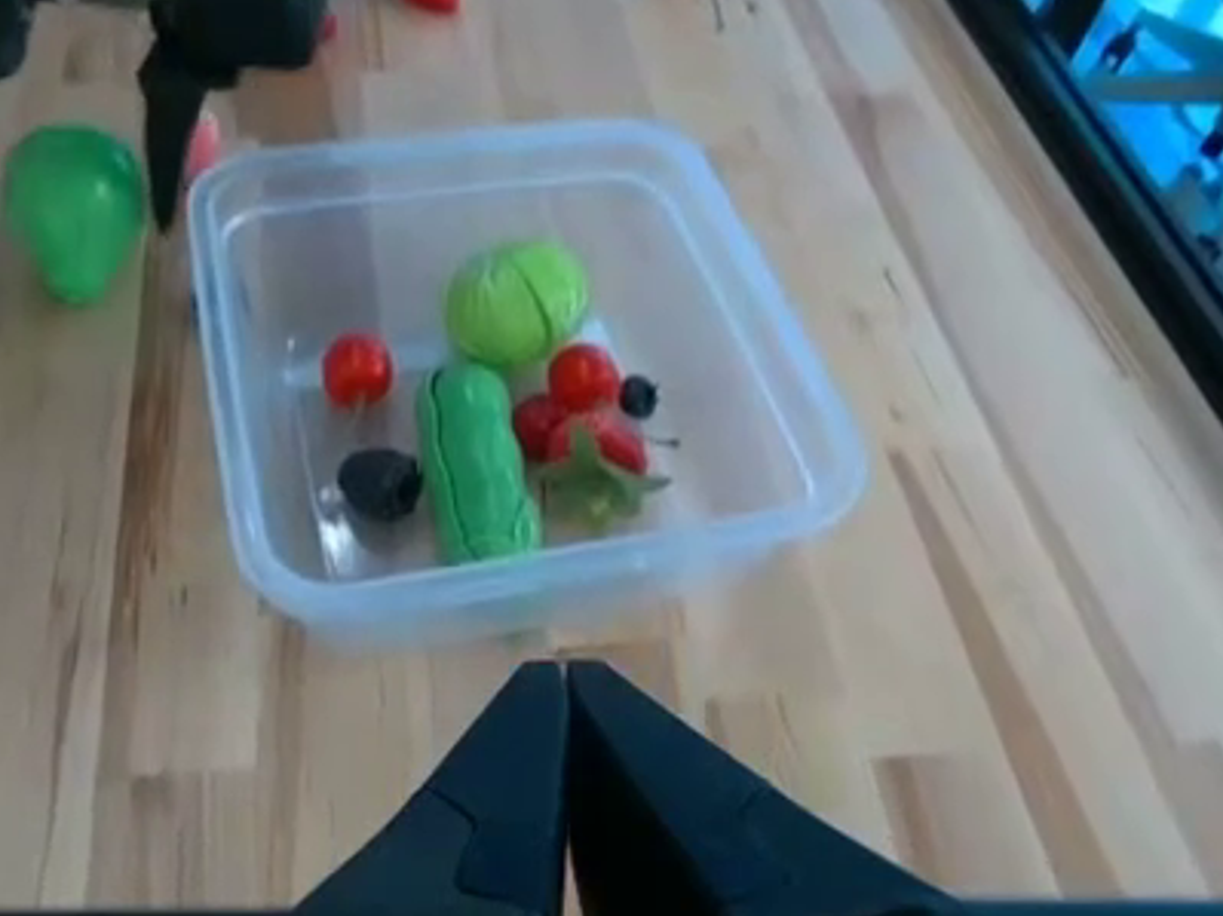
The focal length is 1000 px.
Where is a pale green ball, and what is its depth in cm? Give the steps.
Pixel: (516, 295)
Endpoints: (445, 306), (586, 306)
Size in the image = 586 - 445 = 141 px
Real size ≈ 4.8 cm
Distance = focal length × real size / size in the image = 1000 × 4.8 / 141 = 34.0 cm
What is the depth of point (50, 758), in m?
0.277
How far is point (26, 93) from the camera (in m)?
0.430
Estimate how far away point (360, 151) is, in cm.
32.2
